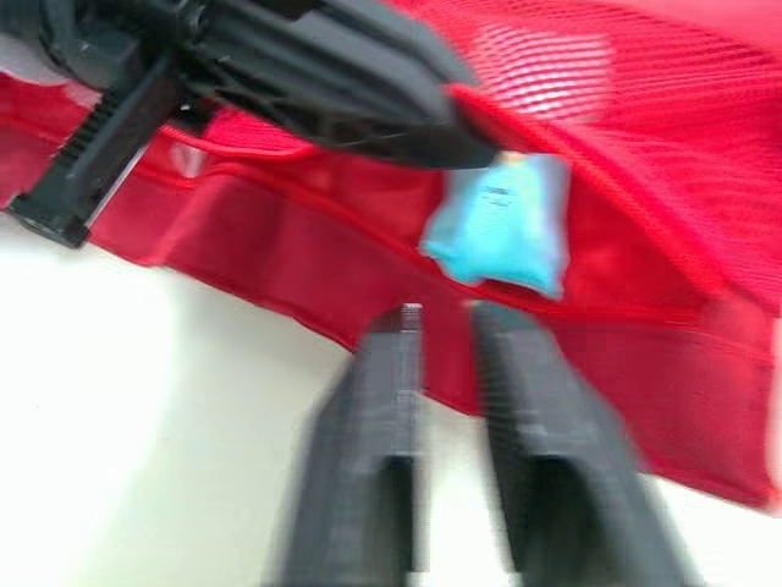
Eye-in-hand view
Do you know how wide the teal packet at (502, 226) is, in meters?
Approximately 0.036 m.
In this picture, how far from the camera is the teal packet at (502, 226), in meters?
The teal packet at (502, 226) sits about 0.123 m away.
